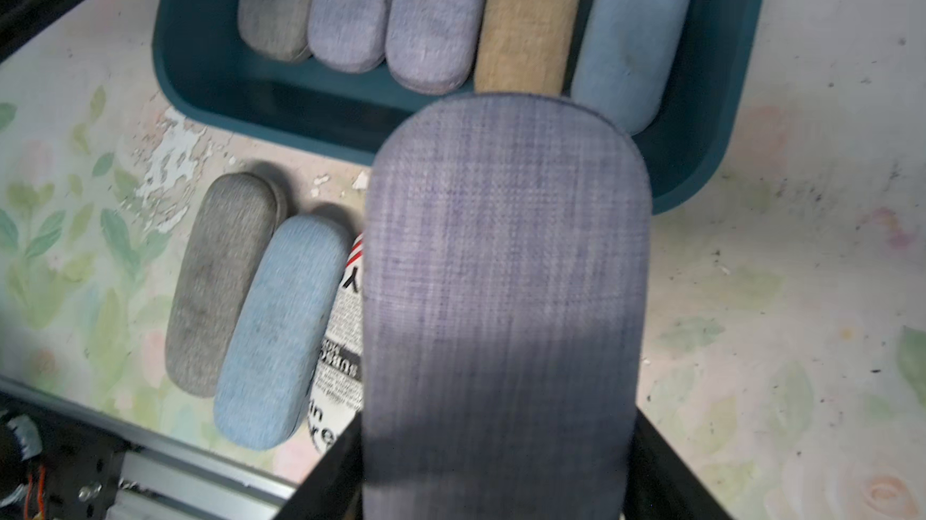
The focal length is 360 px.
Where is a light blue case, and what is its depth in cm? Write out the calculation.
Pixel: (263, 390)
Edge pixels: (238, 320), (321, 342)
Size in pixels = sqrt((321 - 238)^2 + (342 - 320)^2) = 86 px
Real size: about 6.1 cm
Depth = focal length * real size / size in pixels = 360 * 6.1 / 86 = 25.5 cm
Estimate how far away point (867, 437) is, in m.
0.23
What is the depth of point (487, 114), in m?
0.07
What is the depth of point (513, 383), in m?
0.07
